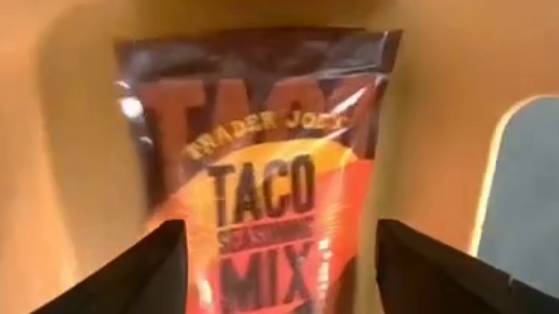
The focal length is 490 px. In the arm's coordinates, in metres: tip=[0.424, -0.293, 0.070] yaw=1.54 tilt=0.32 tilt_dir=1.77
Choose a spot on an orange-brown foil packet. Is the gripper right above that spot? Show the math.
Orange-brown foil packet: at (250, 101)
Going straight down, the gripper lands at: (238, 187)
Offset right in the image ≈ 0.004 m
Offset up in the image ≈ 0.025 m
Image right, in the arm's axes = (cos(yaw), sin(yaw)) = (cos(1.54), sin(1.54)) = (0.031, 1.000)
Image up, in the arm's axes = (-sin(yaw), cos(yaw)) = (-1.000, 0.031)
Move = offset right × image right + offset up × image up = 0.004 × (0.031, 1.000) + 0.025 × (-1.000, 0.031) = (-0.025, 0.005) m
Goal = tip + move = (0.424, -0.293) + (-0.025, 0.005) = (0.399, -0.288) m
Length of the move = √((-0.025)² + 0.005²) = 0.025 m
Lined up (within 0.02 m)? 0.025 ≥ 0.02, so no
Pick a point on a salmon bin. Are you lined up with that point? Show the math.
Salmon bin: at (9, 164)
Going straight down, the gripper lands at: (238, 187)
Offset right in the image ≈ -0.059 m
Offset up in the image ≈ 0.012 m
Image right, in the arm's axes = (cos(yaw), sin(yaw)) = (cos(1.54), sin(1.54)) = (0.031, 1.000)
Image up, in the arm's axes = (-sin(yaw), cos(yaw)) = (-1.000, 0.031)
Move = offset right × image right + offset up × image up = -0.059 × (0.031, 1.000) + 0.012 × (-1.000, 0.031) = (-0.014, -0.059) m
Goal = tip + move = (0.424, -0.293) + (-0.014, -0.059) = (0.410, -0.352) m
Length of the move = √((-0.014)² + (-0.059)²) = 0.061 m
Lined up (within 0.02 m)? 0.061 ≥ 0.02, so no
